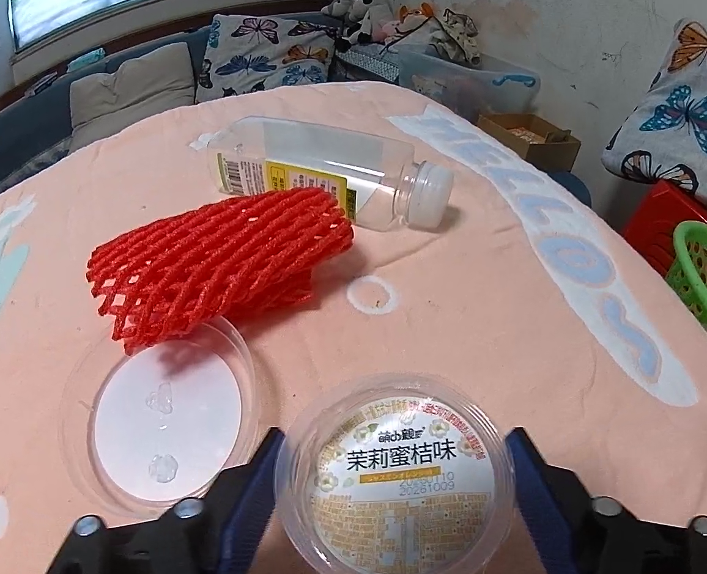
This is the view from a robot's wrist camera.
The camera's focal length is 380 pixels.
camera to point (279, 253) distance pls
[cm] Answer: about 16.1 cm
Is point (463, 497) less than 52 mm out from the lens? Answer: nope
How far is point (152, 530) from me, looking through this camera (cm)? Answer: about 6.0 cm
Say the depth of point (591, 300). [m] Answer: about 0.193 m
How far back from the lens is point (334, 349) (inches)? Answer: about 6.5 in
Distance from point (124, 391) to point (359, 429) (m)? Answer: about 0.115 m
